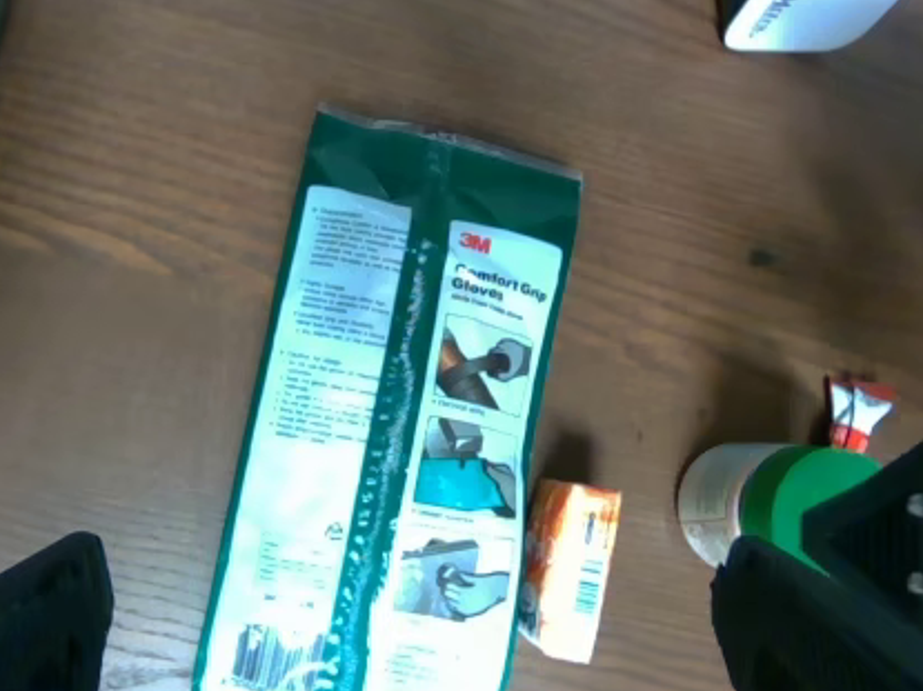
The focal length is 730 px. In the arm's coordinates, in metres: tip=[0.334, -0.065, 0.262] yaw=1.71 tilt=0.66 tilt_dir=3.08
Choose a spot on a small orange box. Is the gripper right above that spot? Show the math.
Small orange box: at (572, 527)
Going straight down, the gripper lands at: (325, 493)
Error right in the picture ≈ 0.109 m
Error up in the picture ≈ -0.014 m
Picture right, in the arm's axes = (cos(yaw), sin(yaw)) = (cos(1.71), sin(1.71)) = (-0.139, 0.990)
Picture up, in the arm's axes = (-sin(yaw), cos(yaw)) = (-0.990, -0.139)
Move = error right × picture right + error up × picture up = 0.109 × (-0.139, 0.990) + (-0.014) × (-0.990, -0.139) = (-0.001, 0.110) m
Target = tip + move = (0.334, -0.065) + (-0.001, 0.110) = (0.333, 0.045) m
Distance to move = √((-0.001)² + 0.110²) = 0.110 m
Lined up (within 0.02 m)? 0.110 ≥ 0.02, so no
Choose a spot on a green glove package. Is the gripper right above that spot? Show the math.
Green glove package: at (361, 616)
Going straight down, the gripper lands at: (325, 493)
Error right in the picture ≈ 0.017 m
Error up in the picture ≈ -0.052 m
Picture right, in the arm's axes = (cos(yaw), sin(yaw)) = (cos(1.71), sin(1.71)) = (-0.139, 0.990)
Picture up, in the arm's axes = (-sin(yaw), cos(yaw)) = (-0.990, -0.139)
Move = error right × picture right + error up × picture up = 0.017 × (-0.139, 0.990) + (-0.052) × (-0.990, -0.139) = (0.049, 0.024) m
Target = tip + move = (0.334, -0.065) + (0.049, 0.024) = (0.383, -0.041) m
Distance to move = √(0.049² + 0.024²) = 0.055 m
Lined up (within 0.02 m)? 0.055 ≥ 0.02, so no
